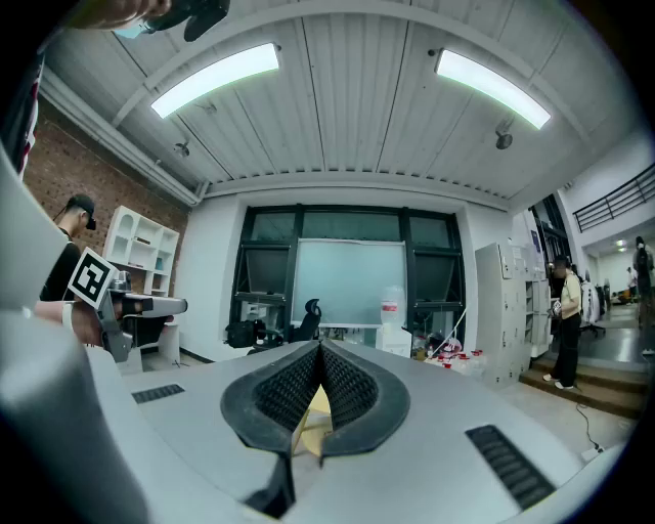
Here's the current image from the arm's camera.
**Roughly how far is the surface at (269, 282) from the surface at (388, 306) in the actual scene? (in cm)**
Just about 169 cm.

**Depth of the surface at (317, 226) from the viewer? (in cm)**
About 236 cm.

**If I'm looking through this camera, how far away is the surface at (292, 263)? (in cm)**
Somewhere near 210 cm.

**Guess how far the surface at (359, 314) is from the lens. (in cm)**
About 201 cm.

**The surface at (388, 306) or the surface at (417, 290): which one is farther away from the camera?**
The surface at (417, 290) lies farther out.

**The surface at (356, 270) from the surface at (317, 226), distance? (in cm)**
Approximately 90 cm.

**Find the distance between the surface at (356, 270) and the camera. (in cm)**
Close to 212 cm.

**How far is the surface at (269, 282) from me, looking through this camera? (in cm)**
About 226 cm.

